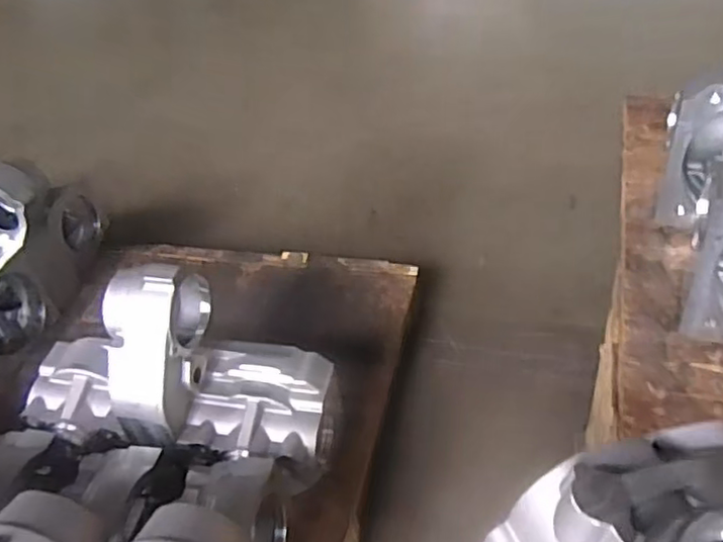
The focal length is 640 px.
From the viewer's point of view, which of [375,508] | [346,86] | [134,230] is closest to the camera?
[375,508]

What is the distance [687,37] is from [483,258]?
1.369m

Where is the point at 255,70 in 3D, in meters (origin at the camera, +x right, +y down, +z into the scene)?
(-0.390, -0.738, 2.361)

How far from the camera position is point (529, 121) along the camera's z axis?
71.13 inches

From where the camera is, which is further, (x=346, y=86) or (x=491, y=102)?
(x=346, y=86)

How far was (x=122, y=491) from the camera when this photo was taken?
2.573 feet

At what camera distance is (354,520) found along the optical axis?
0.953m

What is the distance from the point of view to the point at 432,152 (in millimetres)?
1754

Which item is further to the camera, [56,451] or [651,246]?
[56,451]

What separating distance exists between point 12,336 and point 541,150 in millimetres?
1334

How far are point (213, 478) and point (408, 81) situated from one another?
1.573m

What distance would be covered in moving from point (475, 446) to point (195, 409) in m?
0.504

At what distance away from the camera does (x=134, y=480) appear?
80.4cm

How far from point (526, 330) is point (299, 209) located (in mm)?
706

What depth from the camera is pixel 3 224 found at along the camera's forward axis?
46.43 inches

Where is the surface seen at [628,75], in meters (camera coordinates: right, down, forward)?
(0.797, -0.584, 1.914)

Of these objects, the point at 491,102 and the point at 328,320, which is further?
the point at 491,102

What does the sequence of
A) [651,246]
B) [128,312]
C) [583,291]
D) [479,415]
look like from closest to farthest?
[651,246], [128,312], [479,415], [583,291]

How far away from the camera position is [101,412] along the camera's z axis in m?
0.928

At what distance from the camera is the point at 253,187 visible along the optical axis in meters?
1.749

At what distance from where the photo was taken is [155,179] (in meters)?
1.781

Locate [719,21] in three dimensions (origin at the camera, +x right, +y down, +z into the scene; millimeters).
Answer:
(1252, -872, 2243)

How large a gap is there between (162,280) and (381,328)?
45.0cm
